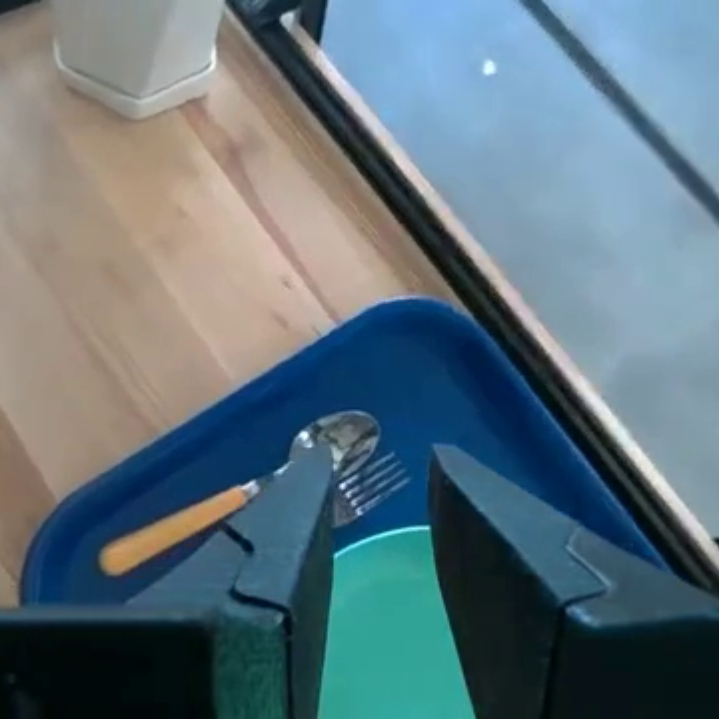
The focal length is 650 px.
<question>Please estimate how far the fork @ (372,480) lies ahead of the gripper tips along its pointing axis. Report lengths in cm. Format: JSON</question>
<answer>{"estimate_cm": 29.2}</answer>
